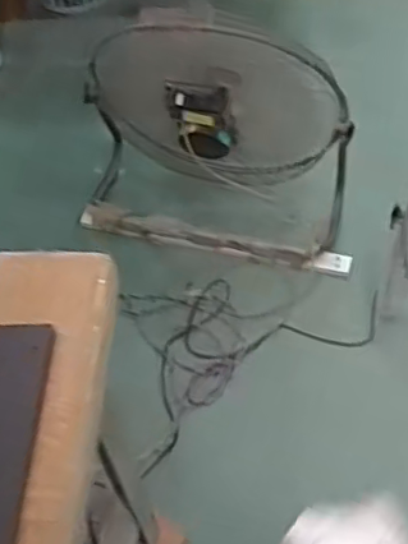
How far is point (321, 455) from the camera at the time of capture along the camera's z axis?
145.7cm

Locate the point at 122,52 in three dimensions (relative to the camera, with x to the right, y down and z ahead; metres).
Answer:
(-0.160, -0.427, 1.365)

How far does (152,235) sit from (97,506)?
0.664m

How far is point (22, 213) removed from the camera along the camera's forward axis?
1828 millimetres

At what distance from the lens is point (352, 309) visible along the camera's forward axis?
1626 millimetres

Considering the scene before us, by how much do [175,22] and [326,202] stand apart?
52.7cm

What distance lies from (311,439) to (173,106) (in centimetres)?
69.2

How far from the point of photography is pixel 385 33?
212.0 cm

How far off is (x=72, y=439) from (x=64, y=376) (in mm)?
58

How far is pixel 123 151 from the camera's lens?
5.568 ft

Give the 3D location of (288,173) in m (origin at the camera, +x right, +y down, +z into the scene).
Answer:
(0.182, -0.216, 1.549)

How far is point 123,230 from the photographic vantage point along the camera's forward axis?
1642 millimetres

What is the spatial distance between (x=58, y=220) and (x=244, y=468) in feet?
2.680

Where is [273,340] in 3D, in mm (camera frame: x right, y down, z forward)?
(141, 131, 1521)

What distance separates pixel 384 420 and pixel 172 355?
0.428 metres

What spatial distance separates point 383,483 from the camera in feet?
4.646

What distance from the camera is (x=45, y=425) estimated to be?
64.4cm

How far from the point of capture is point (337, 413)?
4.833 ft
